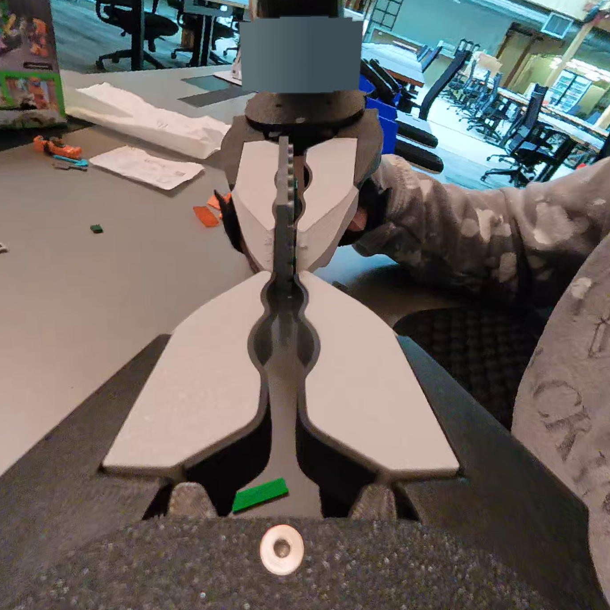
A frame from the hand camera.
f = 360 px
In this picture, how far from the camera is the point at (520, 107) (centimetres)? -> The distance between the lens and the point at (520, 107) is 487.4 centimetres.
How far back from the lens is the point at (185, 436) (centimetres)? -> From the lens, the point at (185, 436) is about 6.7 centimetres away.
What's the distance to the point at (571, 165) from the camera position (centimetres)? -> The camera sees the point at (571, 165) at a depth of 428.3 centimetres.
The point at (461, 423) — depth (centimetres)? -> The scene depth at the point at (461, 423) is 7.4 centimetres.
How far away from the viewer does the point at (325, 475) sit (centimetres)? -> The point at (325, 475) appears at a camera distance of 7.3 centimetres.
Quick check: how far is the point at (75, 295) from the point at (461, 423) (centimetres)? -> A string stretched from the point at (75, 295) to the point at (461, 423) would measure 26.8 centimetres.
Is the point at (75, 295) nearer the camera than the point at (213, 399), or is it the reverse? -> Weighing the point at (75, 295) against the point at (213, 399) for camera distance, the nearer is the point at (213, 399).
